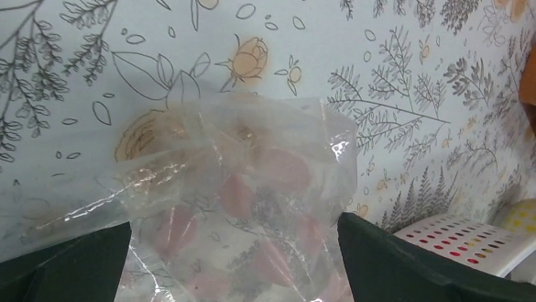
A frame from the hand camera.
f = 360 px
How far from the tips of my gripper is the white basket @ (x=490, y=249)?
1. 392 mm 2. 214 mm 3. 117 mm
2. 214 mm
